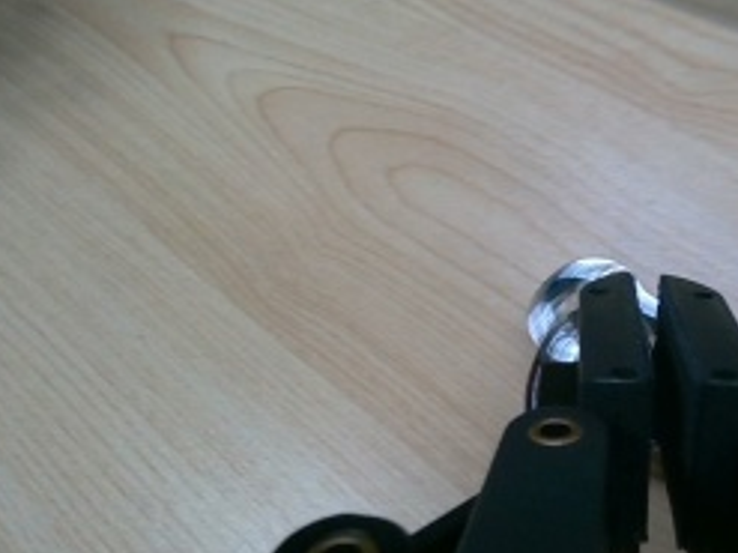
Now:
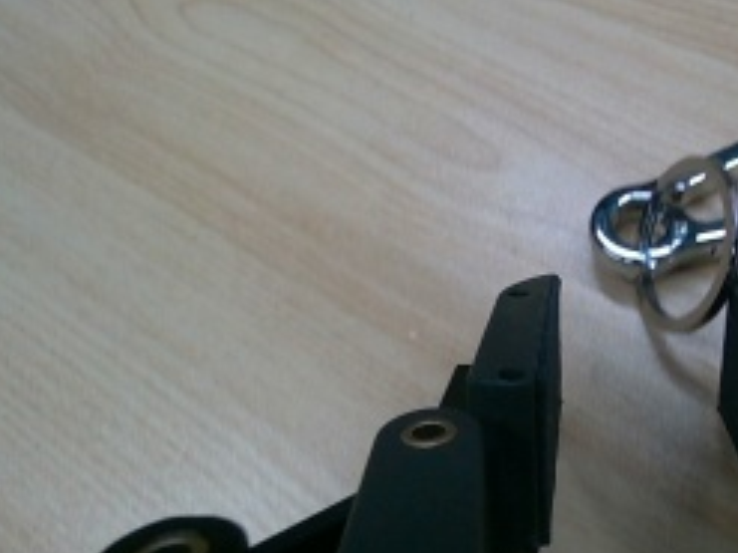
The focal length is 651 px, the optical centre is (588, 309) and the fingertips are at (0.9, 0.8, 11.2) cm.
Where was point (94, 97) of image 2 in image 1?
[300, 280]
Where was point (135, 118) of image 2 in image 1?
[345, 311]
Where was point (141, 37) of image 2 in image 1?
[348, 209]
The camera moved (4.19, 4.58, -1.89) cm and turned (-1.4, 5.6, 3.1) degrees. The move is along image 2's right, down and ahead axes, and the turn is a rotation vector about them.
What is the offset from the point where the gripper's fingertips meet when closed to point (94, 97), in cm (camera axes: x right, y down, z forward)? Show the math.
Same point in image 1: (300, 280)
Lens distortion: small
Without the rotation = (300, 280) rotated by (1.4, -5.6, -3.1) degrees = (218, 280)
Shift in y = 280 - 97 = 183 px
Pixels from centre = 280 - 309 = -29 px
Depth = (focal length × move down - pixels from centre × move ahead) / shift = (651 × 4.58 - (-29) × (-1.89)) / 183 = (2981.58 - 54.81) / 183 = 2926.77 / 183 = 16.0 cm
Right of the camera ≈ -12.3 cm
Down from the camera ≈ -5.3 cm
Offset = (right, down, depth) - fingertips = (-12.3, -5.3, 16.0) - (0.9, 0.8, 11.2) = (-13.2, -6.1, 4.8) cm
Would closing now pinch that exact spot? no
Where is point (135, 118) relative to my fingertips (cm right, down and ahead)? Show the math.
Same point in image 1: (345, 311)
Lens distortion: small
Without the rotation = (345, 311) rotated by (1.4, -5.6, -3.1) degrees = (270, 310)
Shift in y = 310 - 118 = 192 px
Pixels from centre = 310 - 309 = 1 px
Depth = (focal length × move down - pixels from centre × move ahead) / shift = (651 × 4.58 - 1 × (-1.89)) / 192 = (2981.58 - (-1.89)) / 192 = 2983.47 / 192 = 15.5 cm
Right of the camera = (x - centre x) × depth / focal length = (135 - 588) × 15.5 / 651 = -10.8 cm
Down from the camera = (y - centre y) × depth / focal length = (118 - 309) × 15.5 / 651 = -4.5 cm
Offset = (right, down, depth) - fingertips = (-10.8, -4.5, 15.5) - (0.9, 0.8, 11.2) = (-11.7, -5.3, 4.3) cm
Would closing now pinch that exact spot? no
